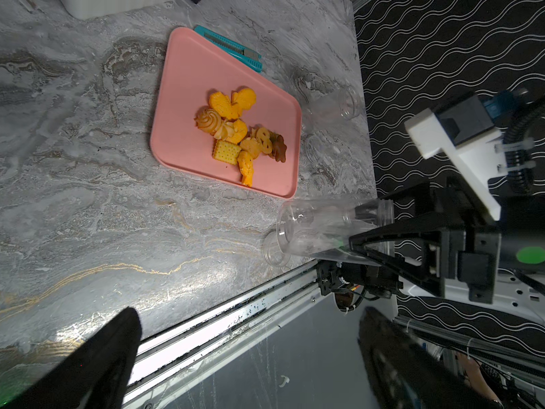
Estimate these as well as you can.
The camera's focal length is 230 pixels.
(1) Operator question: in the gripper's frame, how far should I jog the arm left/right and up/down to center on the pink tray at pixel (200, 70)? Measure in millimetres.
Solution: 85 millimetres to the left / 87 millimetres up
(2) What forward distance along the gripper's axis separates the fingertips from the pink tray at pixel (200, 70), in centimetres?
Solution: 37.0 centimetres
